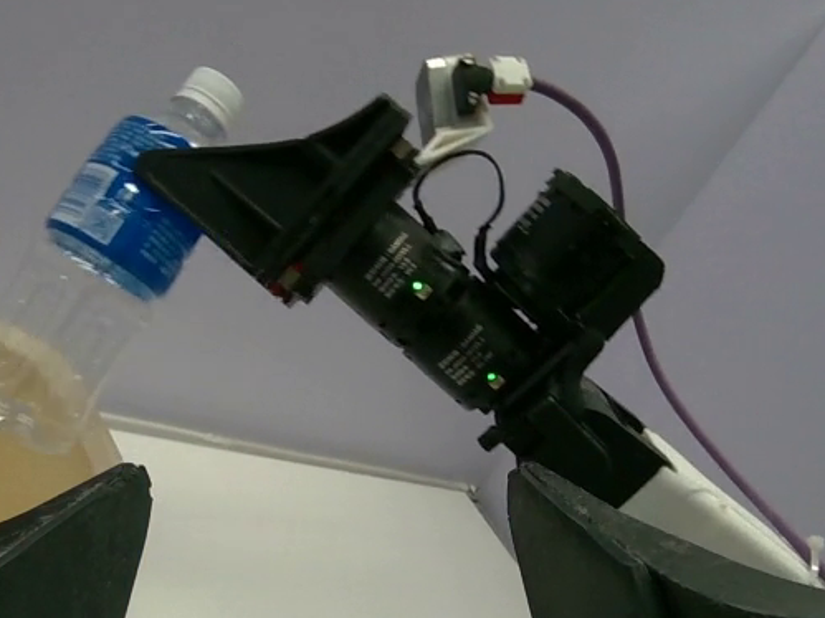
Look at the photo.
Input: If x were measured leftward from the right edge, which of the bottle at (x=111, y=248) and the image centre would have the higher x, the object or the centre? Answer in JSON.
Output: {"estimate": "the object"}
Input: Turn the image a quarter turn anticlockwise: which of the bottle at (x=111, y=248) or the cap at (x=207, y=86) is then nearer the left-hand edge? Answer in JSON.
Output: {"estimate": "the cap"}
